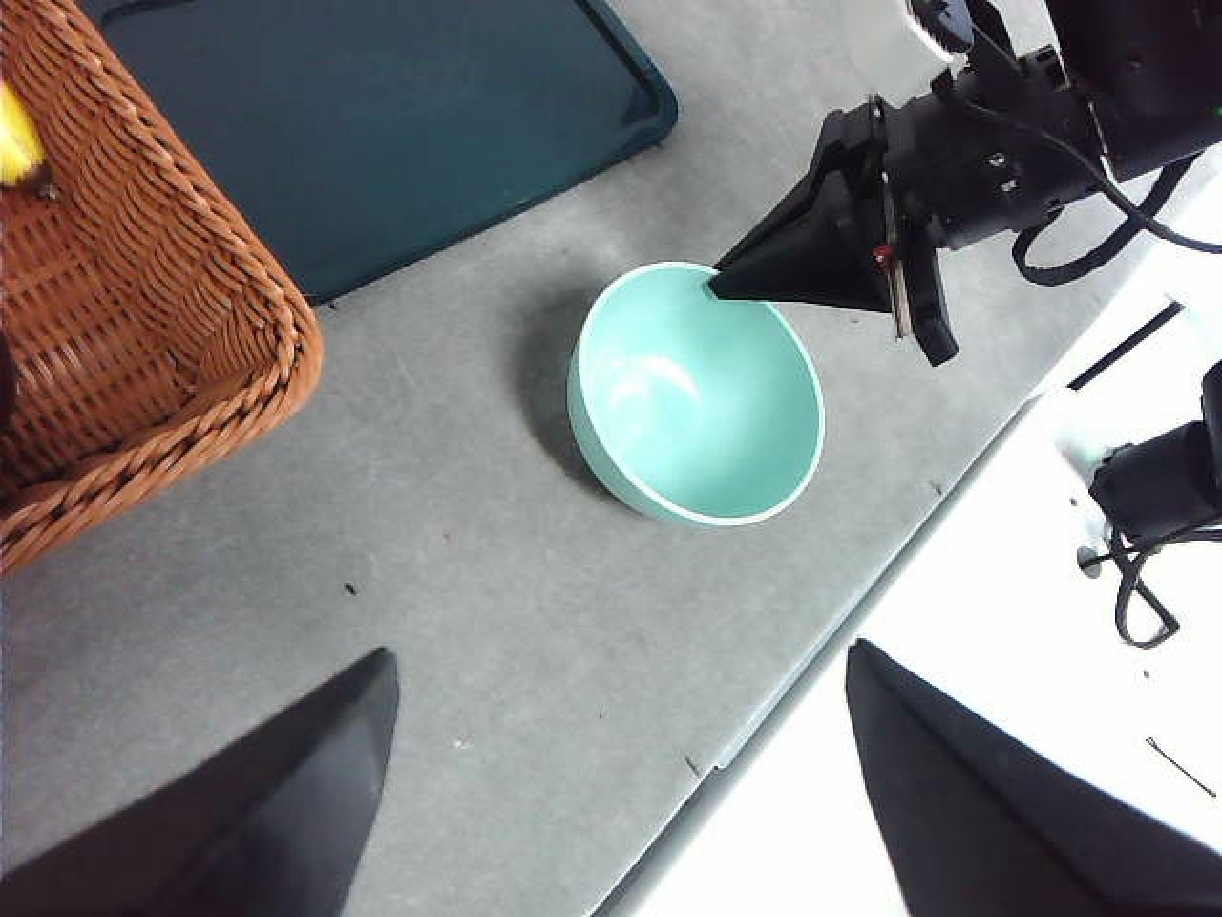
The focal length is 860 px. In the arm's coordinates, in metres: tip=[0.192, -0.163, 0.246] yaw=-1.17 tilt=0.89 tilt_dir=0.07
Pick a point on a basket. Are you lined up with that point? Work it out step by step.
Basket: at (153, 325)
Going straight down, the gripper lands at: (398, 809)
Error right in the image ≈ -0.111 m
Error up in the image ≈ 0.162 m
Image right, in the arm's axes = (cos(yaw), sin(yaw)) = (cos(-1.17), sin(-1.17)) = (0.390, -0.921)
Image up, in the arm's axes = (-sin(yaw), cos(yaw)) = (0.921, 0.390)
Move = error right × image right + error up × image up = -0.111 × (0.390, -0.921) + 0.162 × (0.921, 0.390) = (0.106, 0.165) m
Target = tip + move = (0.192, -0.163) + (0.106, 0.165) = (0.298, 0.002) m
Length of the move = √(0.106² + 0.165²) = 0.196 m
Lined up (within 0.02 m)? 0.196 ≥ 0.02, so no
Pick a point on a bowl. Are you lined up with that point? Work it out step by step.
Bowl: at (695, 392)
Going straight down, the gripper lands at: (398, 809)
Error right in the image ≈ 0.122 m
Error up in the image ≈ 0.195 m
Image right, in the arm's axes = (cos(yaw), sin(yaw)) = (cos(-1.17), sin(-1.17)) = (0.390, -0.921)
Image up, in the arm's axes = (-sin(yaw), cos(yaw)) = (0.921, 0.390)
Move = error right × image right + error up × image up = 0.122 × (0.390, -0.921) + 0.195 × (0.921, 0.390) = (0.227, -0.036) m
Target = tip + move = (0.192, -0.163) + (0.227, -0.036) = (0.419, -0.199) m
Length of the move = √(0.227² + (-0.036)²) = 0.230 m
Lined up (within 0.02 m)? 0.230 ≥ 0.02, so no
